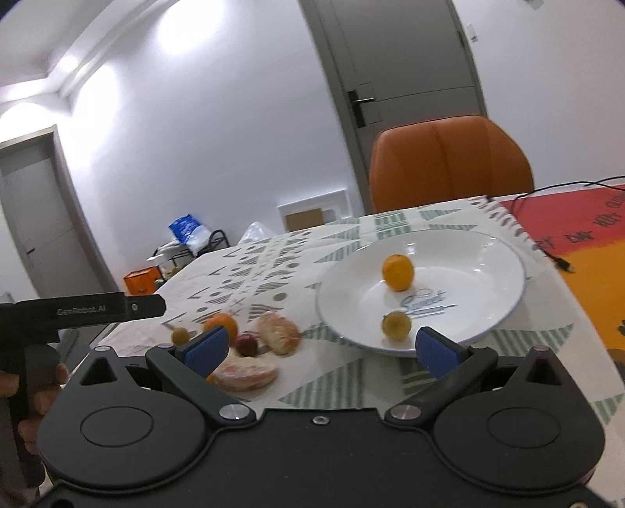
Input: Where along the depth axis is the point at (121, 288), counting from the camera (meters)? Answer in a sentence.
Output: Along the camera's viewing axis, the point at (121, 288) is 2.391 meters out.
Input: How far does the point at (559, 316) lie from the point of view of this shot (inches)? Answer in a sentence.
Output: In this image, the depth of the point at (559, 316) is roughly 7.3 inches.
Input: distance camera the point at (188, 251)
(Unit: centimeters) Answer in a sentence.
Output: The point at (188, 251) sits 200.0 centimeters from the camera.
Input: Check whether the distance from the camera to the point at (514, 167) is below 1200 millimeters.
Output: yes
